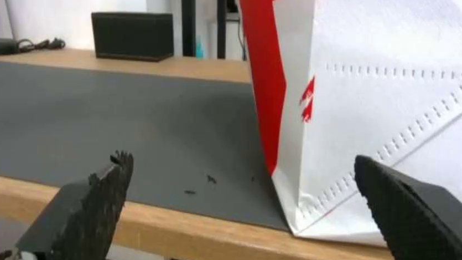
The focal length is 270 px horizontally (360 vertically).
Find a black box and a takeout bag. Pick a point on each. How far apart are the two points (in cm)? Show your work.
Black box: at (124, 34), depth ≈ 75.3 cm
Takeout bag: at (367, 58), depth ≈ 18.0 cm
Gap across the image ≈ 43.8 cm
Depth gap = 75.3 - 18.0 = 57.3 cm
Total distance = √(gap across the image² + depth gap²) = √(43.8² + 57.3²) = 72.1 cm
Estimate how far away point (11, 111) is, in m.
0.425
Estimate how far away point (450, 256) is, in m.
0.076
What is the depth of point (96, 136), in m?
0.360
